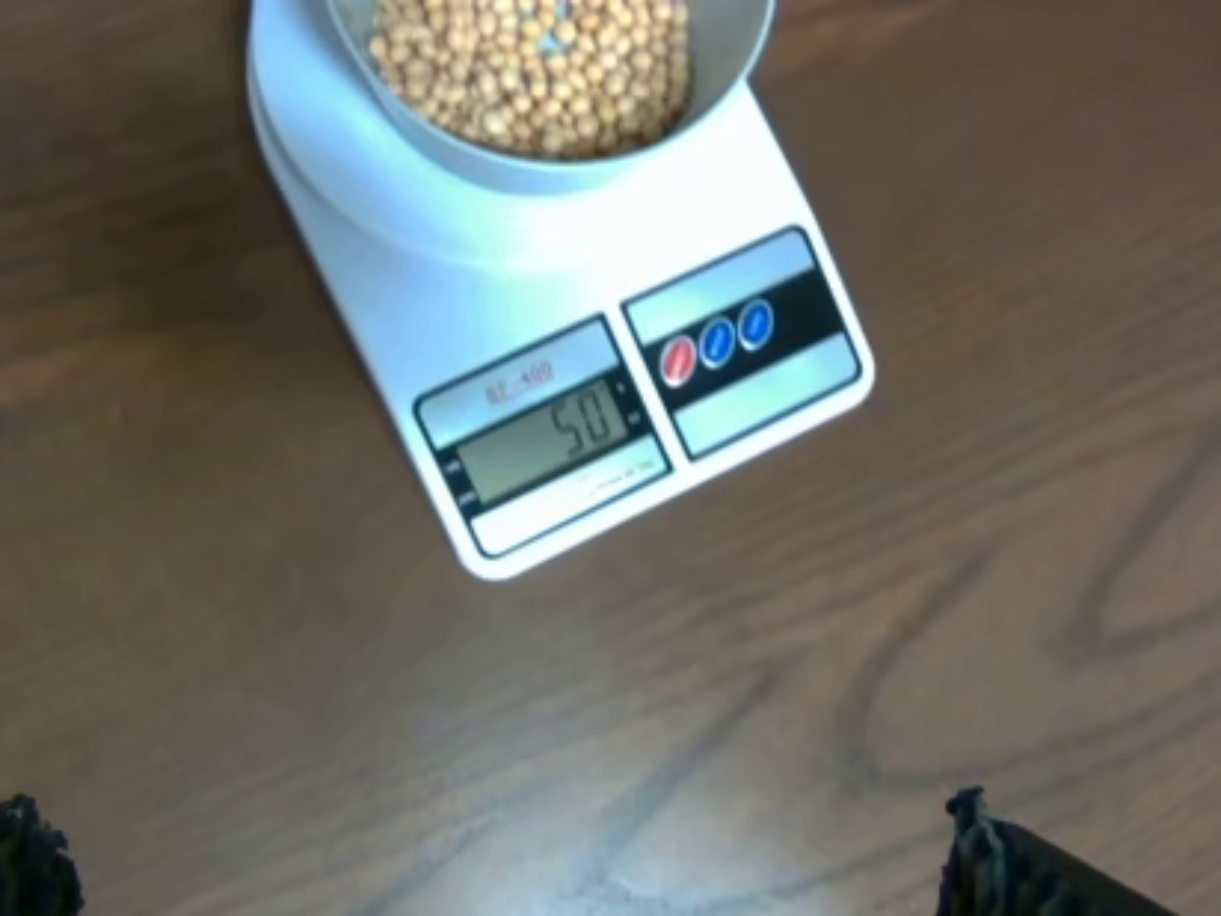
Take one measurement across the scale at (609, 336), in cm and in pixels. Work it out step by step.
Actual size ≈ 15.0 cm
Edges: (341, 310), (757, 107)
Size in the image = √((757 - 341)² + (310 - 107)²) = 463 px
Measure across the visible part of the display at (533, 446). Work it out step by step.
Actual size ≈ 5.3 cm
Edges: (468, 477), (618, 406)
Size in the image = √((618 - 468)² + (477 - 406)²) = 166 px
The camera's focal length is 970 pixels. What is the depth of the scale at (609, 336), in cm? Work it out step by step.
Distance from the camera = focal length × actual size / size in the image = 970 × 15.0 / 463 = 31.4 cm
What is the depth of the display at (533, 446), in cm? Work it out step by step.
Distance from the camera = focal length × actual size / size in the image = 970 × 5.3 / 166 = 31.0 cm
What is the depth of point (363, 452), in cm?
31.4
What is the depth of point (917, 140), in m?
0.344
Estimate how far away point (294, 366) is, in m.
0.313
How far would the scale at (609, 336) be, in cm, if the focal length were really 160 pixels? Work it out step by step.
Distance from the camera = focal length × actual size / size in the image = 160 × 15.0 / 463 = 5.2 cm
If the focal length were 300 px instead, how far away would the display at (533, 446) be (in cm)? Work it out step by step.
Distance from the camera = focal length × actual size / size in the image = 300 × 5.3 / 166 = 9.6 cm
